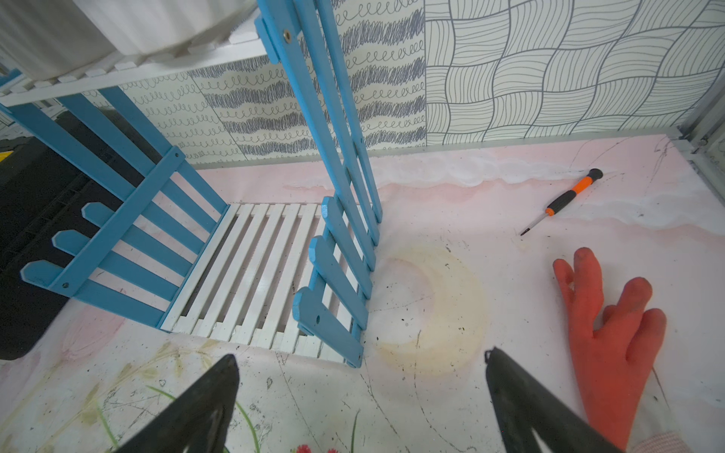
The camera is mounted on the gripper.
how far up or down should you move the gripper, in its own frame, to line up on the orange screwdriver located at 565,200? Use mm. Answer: 37 millimetres down
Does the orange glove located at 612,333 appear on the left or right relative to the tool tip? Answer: right
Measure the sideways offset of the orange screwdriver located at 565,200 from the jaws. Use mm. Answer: 268 millimetres to the right
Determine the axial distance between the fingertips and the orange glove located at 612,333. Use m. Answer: 0.101 metres
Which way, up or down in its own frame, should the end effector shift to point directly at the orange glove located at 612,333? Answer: down
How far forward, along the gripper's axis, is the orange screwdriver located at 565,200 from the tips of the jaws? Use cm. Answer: 24.9 centimetres
